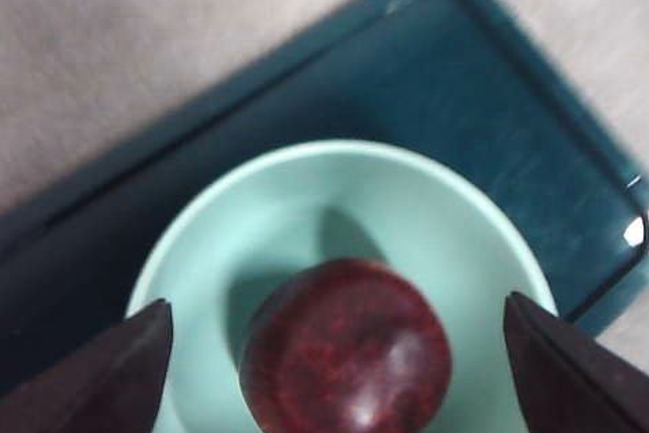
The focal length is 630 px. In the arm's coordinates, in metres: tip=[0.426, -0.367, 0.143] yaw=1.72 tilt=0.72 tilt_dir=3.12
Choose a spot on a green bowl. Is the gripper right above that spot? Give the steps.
Green bowl: at (469, 246)
Spot straight below the gripper: (316, 337)
Gap right in the image ≈ 0.050 m
Gap up in the image ≈ 0.029 m
Image right, in the arm's axes = (cos(yaw), sin(yaw)) = (cos(1.72), sin(1.72)) = (-0.149, 0.989)
Image up, in the arm's axes = (-sin(yaw), cos(yaw)) = (-0.989, -0.149)
Move = gap right · image right + gap up · image up = 0.050 · (-0.149, 0.989) + 0.029 · (-0.989, -0.149) = (-0.036, 0.045) m
Target = tip + move = (0.426, -0.367) + (-0.036, 0.045) = (0.390, -0.322) m
Distance to move = √((-0.036)² + 0.045²) = 0.058 m
Lined up (within 0.02 m)? 0.058 ≥ 0.02, so no
